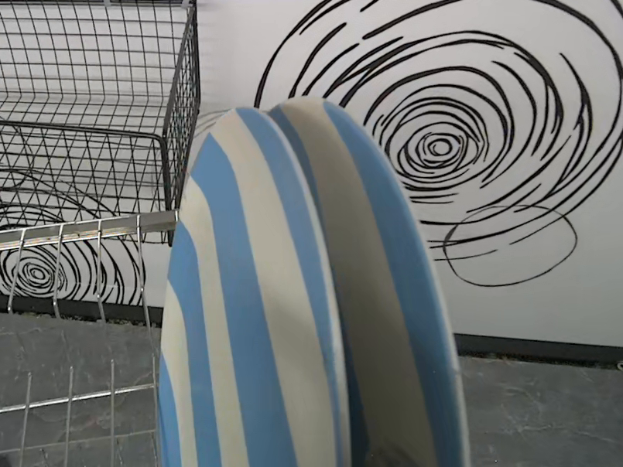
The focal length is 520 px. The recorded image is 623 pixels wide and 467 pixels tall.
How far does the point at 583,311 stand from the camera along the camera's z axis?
67.6cm

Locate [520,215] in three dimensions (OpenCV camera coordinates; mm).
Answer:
(196, -21, 578)

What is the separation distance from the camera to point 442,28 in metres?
0.437

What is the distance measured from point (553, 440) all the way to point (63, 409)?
0.506 m

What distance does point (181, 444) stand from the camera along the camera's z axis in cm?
24.1

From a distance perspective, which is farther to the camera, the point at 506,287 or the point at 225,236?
the point at 506,287

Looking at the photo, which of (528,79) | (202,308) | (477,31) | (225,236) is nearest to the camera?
(225,236)

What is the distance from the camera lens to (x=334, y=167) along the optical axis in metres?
0.152

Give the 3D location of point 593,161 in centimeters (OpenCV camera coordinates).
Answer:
(24.1, -6.5, 53.3)

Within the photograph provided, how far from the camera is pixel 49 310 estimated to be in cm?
64.1

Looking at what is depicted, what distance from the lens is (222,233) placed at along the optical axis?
21.4 centimetres

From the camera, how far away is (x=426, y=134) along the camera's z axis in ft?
1.674

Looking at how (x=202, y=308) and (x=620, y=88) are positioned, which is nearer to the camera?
(x=202, y=308)

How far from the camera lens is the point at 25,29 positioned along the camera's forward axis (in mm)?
380

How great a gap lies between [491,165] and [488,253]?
4.49 inches

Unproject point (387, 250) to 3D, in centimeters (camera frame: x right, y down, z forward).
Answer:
(1.7, 0.3, 13.6)

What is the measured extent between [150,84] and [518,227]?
0.392 m

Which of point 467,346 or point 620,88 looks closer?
point 620,88

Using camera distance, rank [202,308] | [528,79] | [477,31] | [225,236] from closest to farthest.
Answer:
[225,236]
[202,308]
[477,31]
[528,79]

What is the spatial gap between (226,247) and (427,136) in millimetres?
343

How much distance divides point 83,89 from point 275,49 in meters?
0.178

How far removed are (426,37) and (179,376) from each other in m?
0.325

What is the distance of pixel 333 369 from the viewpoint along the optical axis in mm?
127
